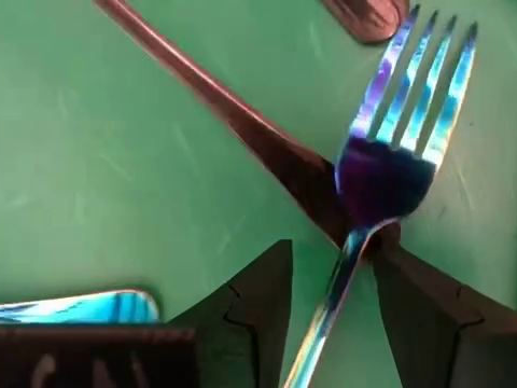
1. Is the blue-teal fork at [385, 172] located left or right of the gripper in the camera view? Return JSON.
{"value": "right"}
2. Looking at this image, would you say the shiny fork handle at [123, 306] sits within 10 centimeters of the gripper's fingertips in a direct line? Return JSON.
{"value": true}
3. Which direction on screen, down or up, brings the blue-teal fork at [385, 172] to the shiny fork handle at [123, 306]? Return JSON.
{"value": "down"}
